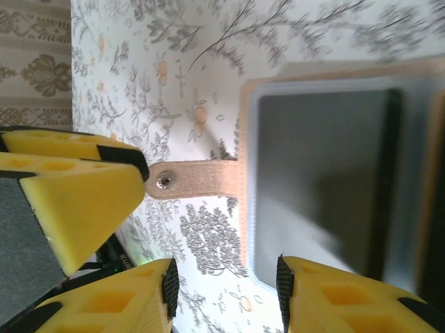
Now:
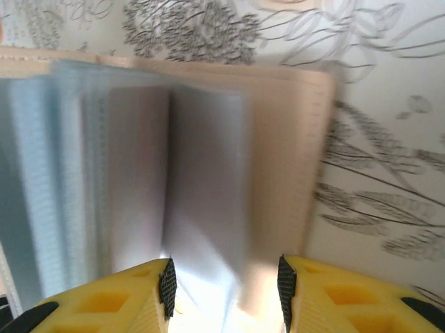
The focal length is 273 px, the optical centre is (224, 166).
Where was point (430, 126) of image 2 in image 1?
out of view
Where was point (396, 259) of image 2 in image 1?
out of view
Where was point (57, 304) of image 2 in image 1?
on the gripper
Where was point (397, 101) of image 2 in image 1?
out of view
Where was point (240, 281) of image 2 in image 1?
out of view
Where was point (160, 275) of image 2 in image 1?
on the gripper
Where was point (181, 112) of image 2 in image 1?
out of view
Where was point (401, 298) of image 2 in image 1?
on the gripper
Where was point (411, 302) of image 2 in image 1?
on the gripper
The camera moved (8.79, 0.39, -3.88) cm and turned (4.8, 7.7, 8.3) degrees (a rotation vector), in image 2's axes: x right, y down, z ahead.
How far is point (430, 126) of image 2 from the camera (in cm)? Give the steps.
In image 1: out of view, so can't triangulate
Estimated depth: about 6.4 cm
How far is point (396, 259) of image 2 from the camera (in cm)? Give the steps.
In image 1: out of view, so can't triangulate
Estimated depth: about 7.4 cm
